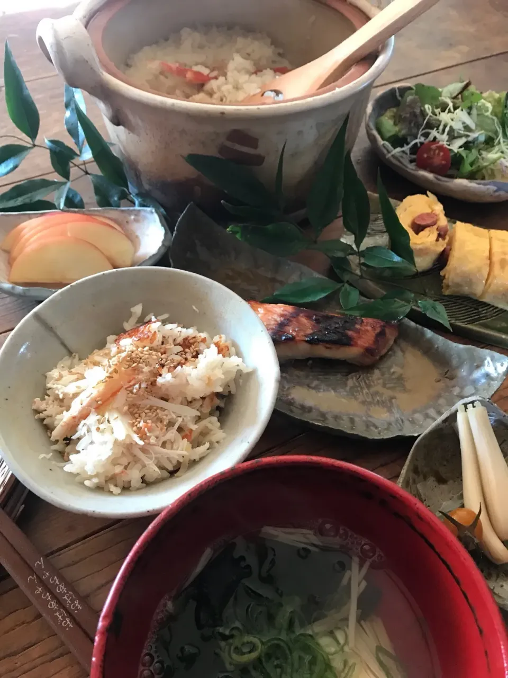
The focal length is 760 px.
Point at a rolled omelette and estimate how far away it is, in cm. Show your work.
Location: (424, 234)
Edge pixels: (418, 195), (431, 267)
Apparent size = √((431 - 418)² + (267 - 195)²) = 73 px
Actual size ≈ 5.4 cm
Depth = focal length × actual size / apparent size = 760 × 5.4 / 73 = 56.2 cm
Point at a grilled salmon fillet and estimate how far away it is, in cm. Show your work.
Location: (324, 333)
Edge pixels: (251, 308), (391, 344)
Apparent size = √((391 - 251)² + (344 - 308)²) = 145 px
Actual size ≈ 9.4 cm
Depth = focal length × actual size / apparent size = 760 × 9.4 / 145 = 49.3 cm
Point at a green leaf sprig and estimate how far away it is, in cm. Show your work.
Location: (321, 213)
Edge pixels: (191, 154), (450, 327)
Apparent size = √((450 - 191)² + (327 - 154)²) = 311 px
Actual size ≈ 21.2 cm
Depth = focal length × actual size / apparent size = 760 × 21.2 / 311 = 51.8 cm
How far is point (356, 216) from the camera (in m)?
0.524
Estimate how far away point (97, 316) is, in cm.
47.6
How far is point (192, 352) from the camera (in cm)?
46.2
